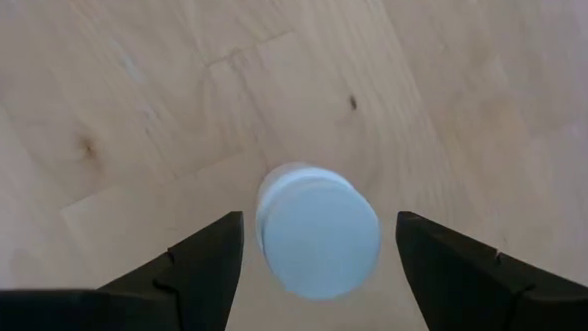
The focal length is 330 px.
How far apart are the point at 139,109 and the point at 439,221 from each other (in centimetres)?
15.9

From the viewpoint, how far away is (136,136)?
151 millimetres

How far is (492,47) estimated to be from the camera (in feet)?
0.54

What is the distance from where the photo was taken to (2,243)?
0.484 ft

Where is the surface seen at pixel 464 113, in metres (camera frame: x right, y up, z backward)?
(0.087, 0.026, -0.166)

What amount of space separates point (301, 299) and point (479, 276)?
0.368 feet

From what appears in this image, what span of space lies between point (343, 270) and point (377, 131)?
89 mm

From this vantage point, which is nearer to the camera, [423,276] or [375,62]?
[423,276]

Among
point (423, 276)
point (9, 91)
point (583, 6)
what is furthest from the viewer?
point (583, 6)

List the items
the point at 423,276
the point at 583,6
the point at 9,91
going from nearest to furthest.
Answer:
the point at 423,276
the point at 9,91
the point at 583,6

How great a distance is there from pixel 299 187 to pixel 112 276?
12.0 cm

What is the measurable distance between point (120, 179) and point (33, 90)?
0.06 meters

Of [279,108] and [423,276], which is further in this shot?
[279,108]

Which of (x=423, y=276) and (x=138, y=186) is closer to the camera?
(x=423, y=276)

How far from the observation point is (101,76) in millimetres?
148

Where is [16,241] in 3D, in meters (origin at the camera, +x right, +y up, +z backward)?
(-0.131, -0.036, -0.148)

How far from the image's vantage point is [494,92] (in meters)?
0.17

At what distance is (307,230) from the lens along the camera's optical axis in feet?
0.29

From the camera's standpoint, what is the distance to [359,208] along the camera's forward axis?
9.1cm

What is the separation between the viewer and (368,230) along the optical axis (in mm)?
92

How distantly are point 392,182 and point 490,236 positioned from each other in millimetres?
62

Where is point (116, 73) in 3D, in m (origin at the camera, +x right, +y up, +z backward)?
(-0.082, 0.043, -0.148)

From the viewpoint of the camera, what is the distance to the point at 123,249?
153 millimetres
